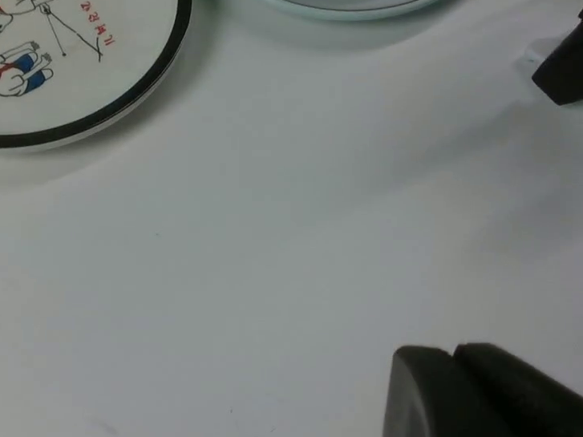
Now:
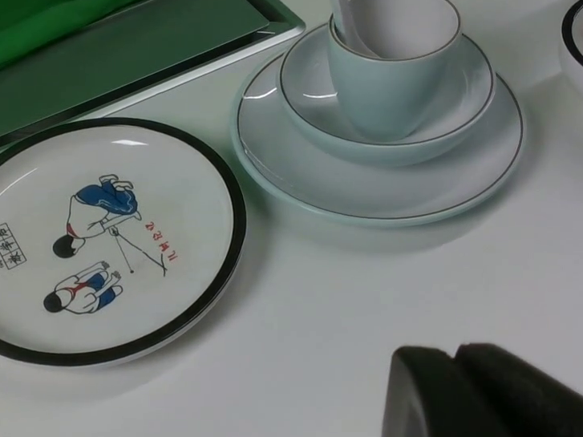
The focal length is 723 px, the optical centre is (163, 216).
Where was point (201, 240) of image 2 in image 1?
[142, 23]
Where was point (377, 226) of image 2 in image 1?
[331, 19]
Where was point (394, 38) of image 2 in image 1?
out of view
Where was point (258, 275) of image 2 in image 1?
[201, 65]
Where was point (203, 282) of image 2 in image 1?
[140, 69]
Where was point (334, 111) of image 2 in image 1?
out of view
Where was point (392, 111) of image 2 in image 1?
out of view
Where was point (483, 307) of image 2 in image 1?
[429, 108]
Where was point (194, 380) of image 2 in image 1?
[126, 169]
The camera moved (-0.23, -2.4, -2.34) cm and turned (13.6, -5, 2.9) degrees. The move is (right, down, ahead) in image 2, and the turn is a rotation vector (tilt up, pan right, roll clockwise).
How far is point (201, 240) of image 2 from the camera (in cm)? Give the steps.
Same point in image 1: (142, 23)
Lens distortion: small
Corrected for the turn = (142, 23) rotated by (-13.6, 5, -2.9) degrees = (200, 199)
Disparity in y = 199 − 240 = -41 px
Pixels from centre = 199 − 216 = -17 px
Depth = (focal length × move down − pixels from centre × move ahead) ÷ disparity = (723 × (-2.4) − (-17) × (-2.34)) ÷ (-41) = (-1735.2 − 39.78) ÷ (-41) = -1774.98 ÷ (-41) = 43.3 cm
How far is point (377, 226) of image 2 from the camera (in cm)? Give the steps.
Same point in image 1: (331, 19)
Lens distortion: small
Corrected for the turn = (331, 19) rotated by (-13.6, 5, -2.9) degrees = (386, 183)
Disparity in y = 183 − 226 = -43 px
Pixels from centre = 183 − 216 = -33 px
Depth = (focal length × move down − pixels from centre × move ahead) ÷ disparity = (723 × (-2.4) − (-33) × (-2.34)) ÷ (-43) = (-1735.2 − 77.22) ÷ (-43) = -1812.42 ÷ (-43) = 42.1 cm
